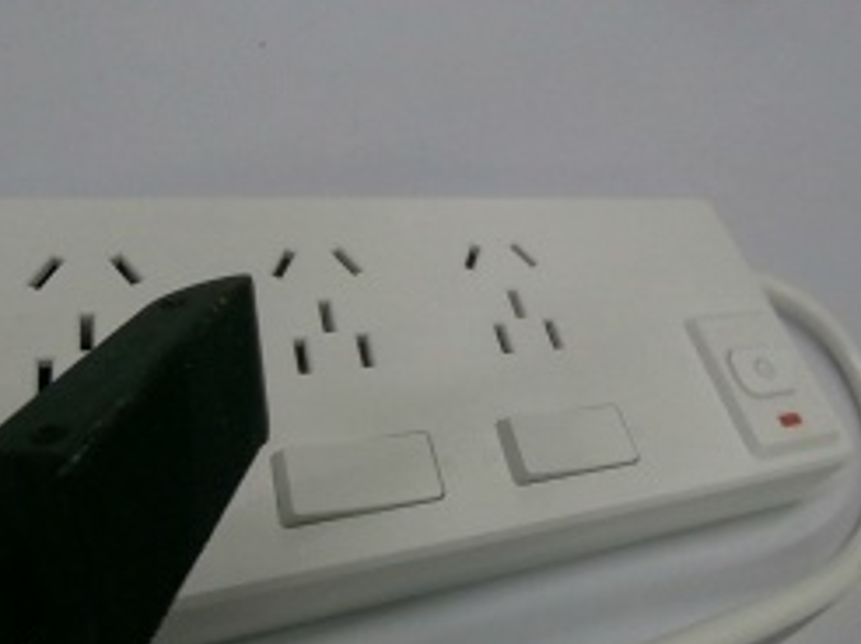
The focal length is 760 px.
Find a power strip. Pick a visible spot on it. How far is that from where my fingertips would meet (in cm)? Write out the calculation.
Where the fingertips would meet: pixel (572, 313), depth ≈ 11.4 cm
Power strip: pixel (540, 390), depth ≈ 16.3 cm
Ahead = object depth - fingertip depth = 16.3 - 11.4 = 4.9 cm
Right of the fingertips ≈ -0.3 cm
Down from the fingertips ≈ 2.0 cm
Straight-line distance = √(ahead² + right² + down²) = √(4.9² + (-0.3)² + 2.0²) = 5.3 cm
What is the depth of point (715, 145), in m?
0.296
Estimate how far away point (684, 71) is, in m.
0.325
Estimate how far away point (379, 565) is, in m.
0.130
